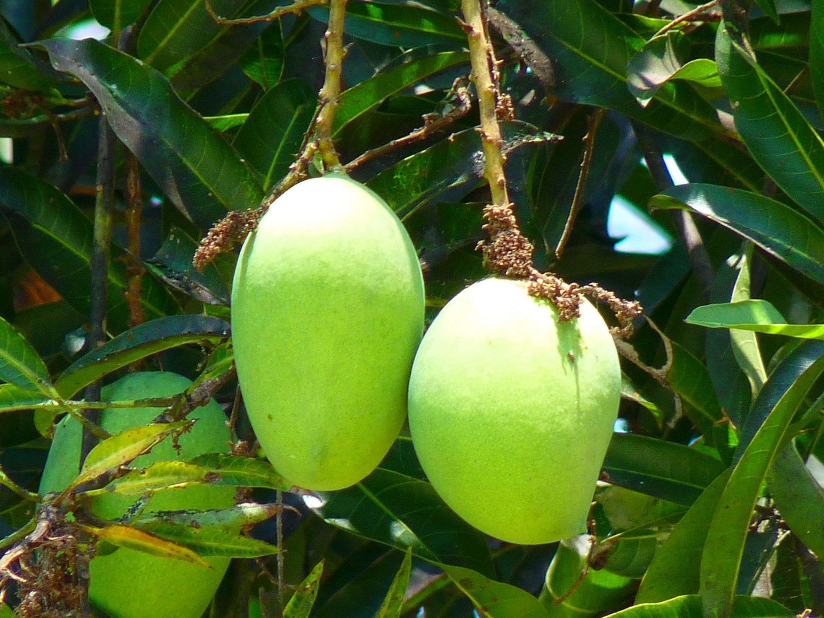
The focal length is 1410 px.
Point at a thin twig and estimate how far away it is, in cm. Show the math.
Pixel: (100, 264)
Opposite edges: (82, 461), (104, 115)
Size in the image = sqrt((104 - 82)^2 + (461 - 115)^2) = 347 px
Actual size ≈ 17.2 cm
Depth = focal length * actual size / size in the image = 1410 * 17.2 / 347 = 69.9 cm
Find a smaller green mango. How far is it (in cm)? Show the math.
Pixel: (515, 410)
Opposite edges: (500, 278), (530, 543)
Size in the image = sqrt((530 - 500)^2 + (543 - 278)^2) = 267 px
Actual size ≈ 10.0 cm
Depth = focal length * actual size / size in the image = 1410 * 10.0 / 267 = 52.8 cm
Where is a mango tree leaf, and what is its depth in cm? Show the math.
Pixel: (162, 131)
Opposite edges: (49, 39), (244, 208)
Size in the image = sqrt((244 - 49)^2 + (208 - 39)^2) = 258 px
Actual size ≈ 12.2 cm
Depth = focal length * actual size / size in the image = 1410 * 12.2 / 258 = 66.7 cm
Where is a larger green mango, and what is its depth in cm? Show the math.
Pixel: (325, 329)
Opposite edges: (323, 488), (330, 176)
Size in the image = sqrt((330 - 323)^2 + (488 - 176)^2) = 312 px
Actual size ≈ 12.0 cm
Depth = focal length * actual size / size in the image = 1410 * 12.0 / 312 = 54.2 cm
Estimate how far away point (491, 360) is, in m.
0.523
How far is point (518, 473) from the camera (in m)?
0.518
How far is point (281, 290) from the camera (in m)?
0.537
